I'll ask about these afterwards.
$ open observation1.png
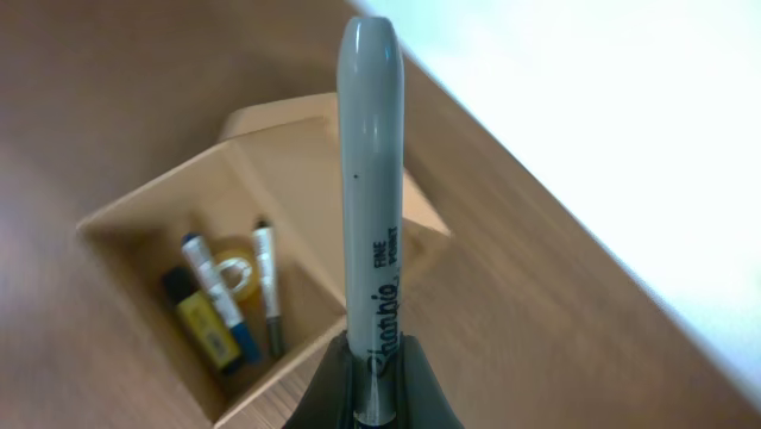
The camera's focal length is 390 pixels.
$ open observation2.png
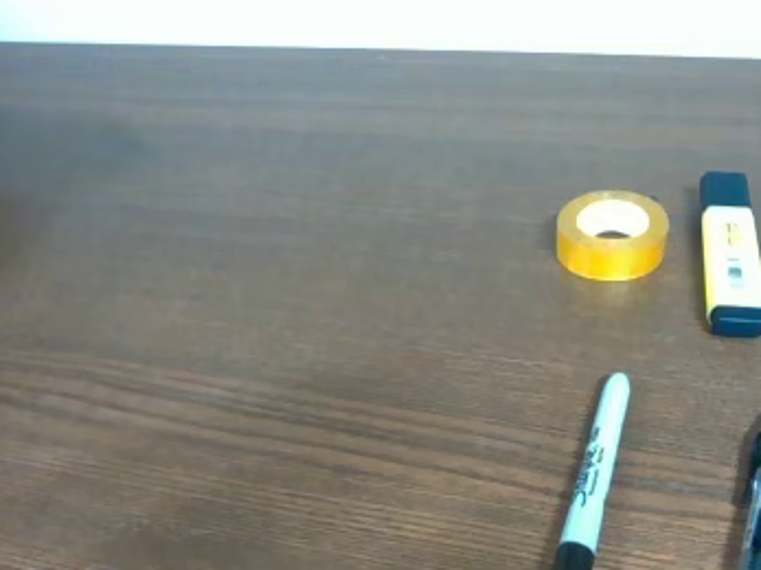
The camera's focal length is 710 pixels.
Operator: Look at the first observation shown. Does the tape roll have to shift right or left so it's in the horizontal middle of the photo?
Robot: Right.
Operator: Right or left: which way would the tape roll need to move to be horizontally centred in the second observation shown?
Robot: Left.
